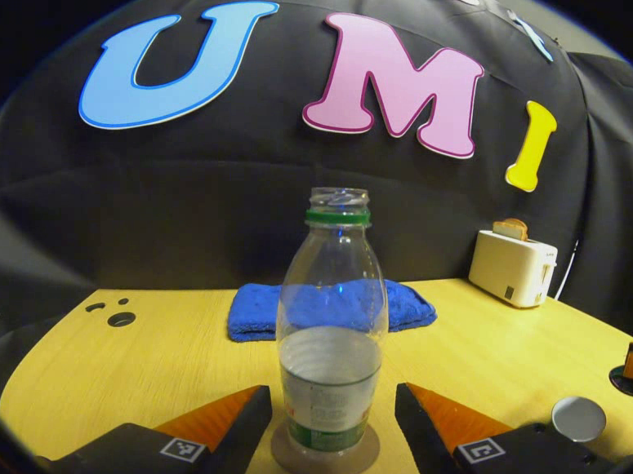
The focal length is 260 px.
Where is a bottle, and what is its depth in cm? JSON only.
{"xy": [333, 321], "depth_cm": 11.1}
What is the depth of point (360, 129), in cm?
32.7
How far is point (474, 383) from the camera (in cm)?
24.4
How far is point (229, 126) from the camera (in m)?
0.277
